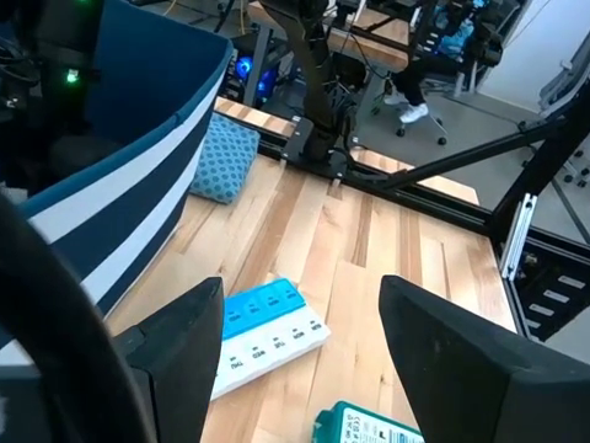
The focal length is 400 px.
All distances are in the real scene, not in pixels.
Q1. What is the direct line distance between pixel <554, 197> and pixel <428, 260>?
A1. 136.3 inches

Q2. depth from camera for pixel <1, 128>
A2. 11.3 inches

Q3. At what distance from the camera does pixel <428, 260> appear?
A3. 26.4 inches

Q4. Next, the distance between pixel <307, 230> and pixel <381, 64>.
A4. 62.6 inches

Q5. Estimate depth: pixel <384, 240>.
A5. 26.7 inches

